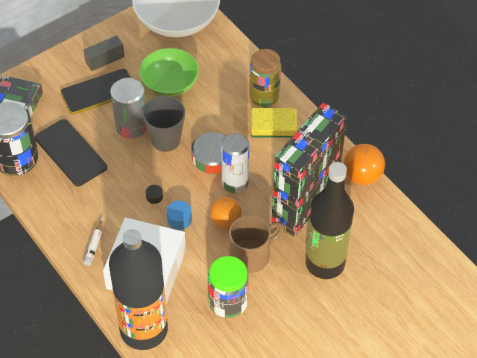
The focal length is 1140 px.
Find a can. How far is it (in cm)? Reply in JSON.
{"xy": [235, 162], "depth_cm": 216.1}
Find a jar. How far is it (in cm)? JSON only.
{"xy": [264, 77], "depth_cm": 229.5}
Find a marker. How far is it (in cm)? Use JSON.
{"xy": [93, 244], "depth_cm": 216.0}
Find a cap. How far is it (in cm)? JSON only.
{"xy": [154, 194], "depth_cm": 222.3}
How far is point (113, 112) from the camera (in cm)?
228.8
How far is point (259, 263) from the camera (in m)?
2.12
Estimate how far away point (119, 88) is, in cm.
224.5
